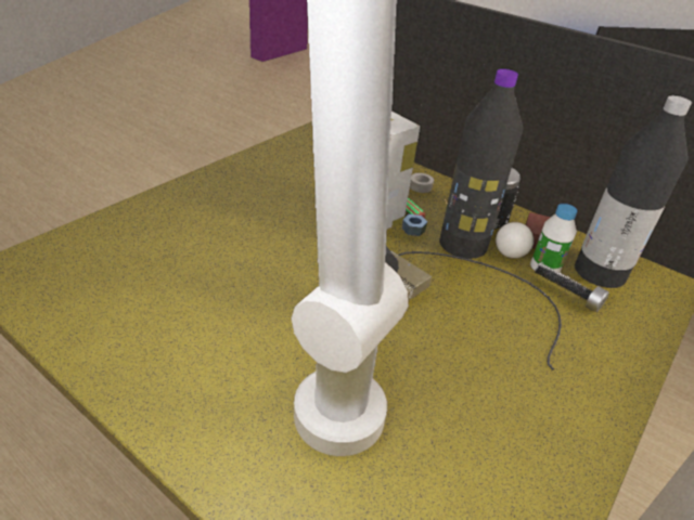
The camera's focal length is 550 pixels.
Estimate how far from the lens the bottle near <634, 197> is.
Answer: 83.0 centimeters.
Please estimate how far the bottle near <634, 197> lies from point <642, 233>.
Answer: 6.8 centimeters.
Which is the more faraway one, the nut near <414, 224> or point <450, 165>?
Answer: Point <450, 165>.
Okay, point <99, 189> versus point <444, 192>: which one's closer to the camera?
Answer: Point <444, 192>.
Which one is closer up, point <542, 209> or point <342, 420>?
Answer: Point <342, 420>.
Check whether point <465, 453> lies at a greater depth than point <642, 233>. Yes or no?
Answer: No.
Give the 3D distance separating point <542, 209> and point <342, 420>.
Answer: 102.1 centimeters.
